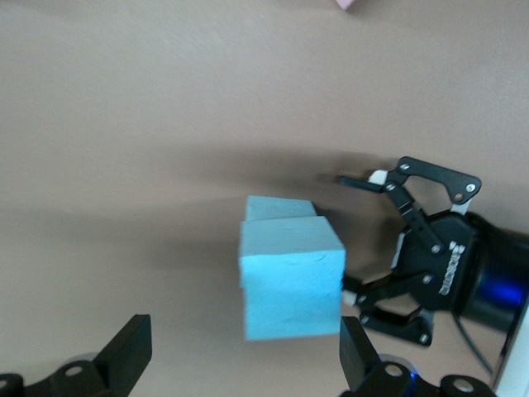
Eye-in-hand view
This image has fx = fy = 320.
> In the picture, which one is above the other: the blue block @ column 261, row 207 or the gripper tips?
The blue block @ column 261, row 207
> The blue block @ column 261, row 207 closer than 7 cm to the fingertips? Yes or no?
No
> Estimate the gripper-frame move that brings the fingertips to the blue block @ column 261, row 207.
Right: 0.5 cm, up: 4.8 cm, forward: 11.6 cm
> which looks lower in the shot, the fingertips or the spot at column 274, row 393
The spot at column 274, row 393
